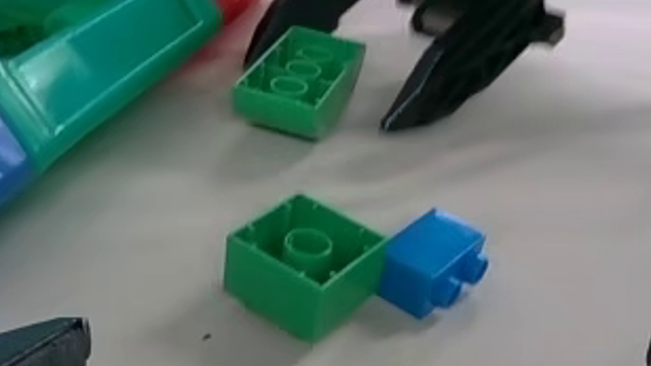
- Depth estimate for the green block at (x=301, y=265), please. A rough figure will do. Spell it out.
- twenty-two centimetres
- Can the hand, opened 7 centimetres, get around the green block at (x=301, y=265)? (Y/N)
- Y
